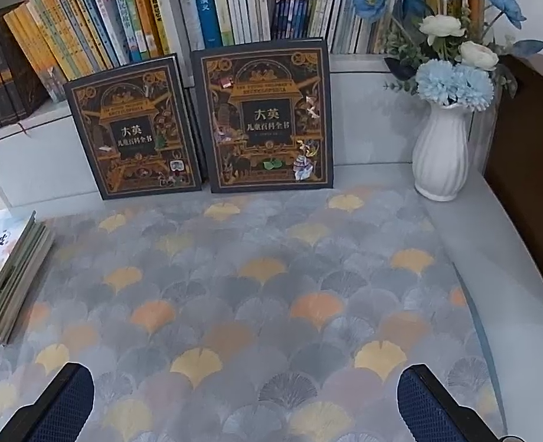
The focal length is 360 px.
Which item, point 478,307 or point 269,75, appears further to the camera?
point 269,75

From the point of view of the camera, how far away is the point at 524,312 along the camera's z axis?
35.4 centimetres

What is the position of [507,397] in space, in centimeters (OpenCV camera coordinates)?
(24.3, 16.7, 28.0)

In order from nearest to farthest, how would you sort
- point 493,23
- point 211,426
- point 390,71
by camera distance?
1. point 211,426
2. point 493,23
3. point 390,71

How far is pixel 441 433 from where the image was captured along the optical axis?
0.072m

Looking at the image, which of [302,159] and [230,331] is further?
[302,159]

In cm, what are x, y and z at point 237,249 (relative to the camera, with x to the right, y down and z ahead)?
(-4.4, 3.7, 47.5)

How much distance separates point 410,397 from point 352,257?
0.357m

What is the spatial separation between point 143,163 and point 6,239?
25.5 cm

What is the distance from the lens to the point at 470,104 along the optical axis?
396 mm

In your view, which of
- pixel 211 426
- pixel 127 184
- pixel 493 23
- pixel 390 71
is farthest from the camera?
pixel 127 184

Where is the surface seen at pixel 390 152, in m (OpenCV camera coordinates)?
(0.203, -0.120, 0.596)

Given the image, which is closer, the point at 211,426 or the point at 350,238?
the point at 211,426

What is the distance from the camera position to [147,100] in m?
0.507

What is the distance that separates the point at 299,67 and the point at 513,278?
15.70 inches

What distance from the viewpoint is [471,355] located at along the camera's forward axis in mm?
323

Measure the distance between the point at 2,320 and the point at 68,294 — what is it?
104 millimetres

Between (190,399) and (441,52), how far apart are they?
1.691 feet

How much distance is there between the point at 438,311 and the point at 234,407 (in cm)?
24.1

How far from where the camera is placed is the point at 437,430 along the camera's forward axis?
2.93 inches

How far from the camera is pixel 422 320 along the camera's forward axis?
1.192 ft

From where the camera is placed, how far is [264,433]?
11.34 inches

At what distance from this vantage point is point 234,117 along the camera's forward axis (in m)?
0.518
